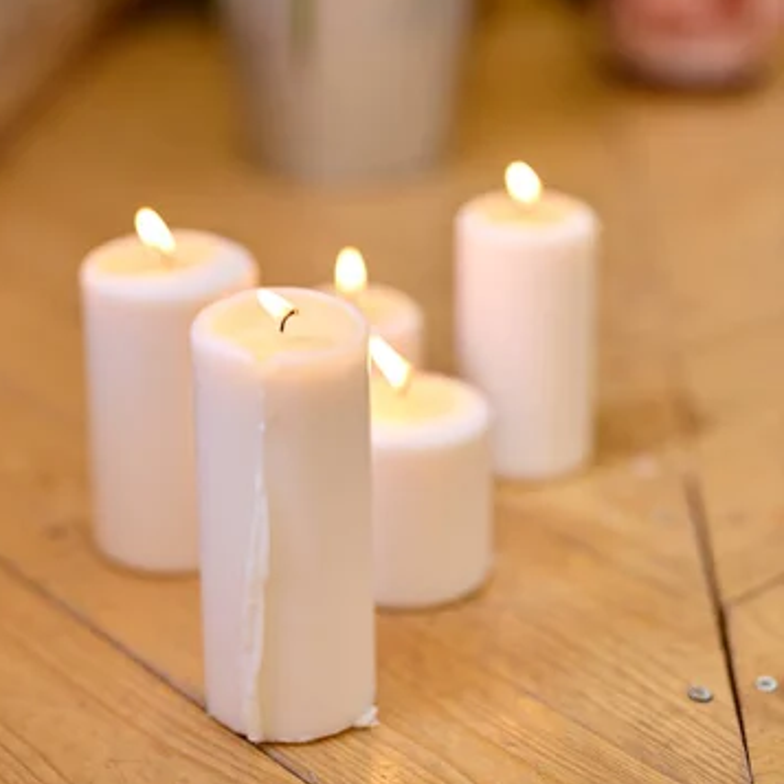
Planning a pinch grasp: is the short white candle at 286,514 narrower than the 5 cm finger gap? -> No.
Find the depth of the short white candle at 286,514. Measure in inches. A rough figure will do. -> About 36 in.
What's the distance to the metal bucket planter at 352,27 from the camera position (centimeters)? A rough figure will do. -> Maybe 145 cm.
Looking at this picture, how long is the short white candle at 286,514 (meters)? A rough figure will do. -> Probably 0.17 m.
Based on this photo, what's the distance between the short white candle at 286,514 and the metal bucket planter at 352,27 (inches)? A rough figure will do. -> Straight line: 22 in.
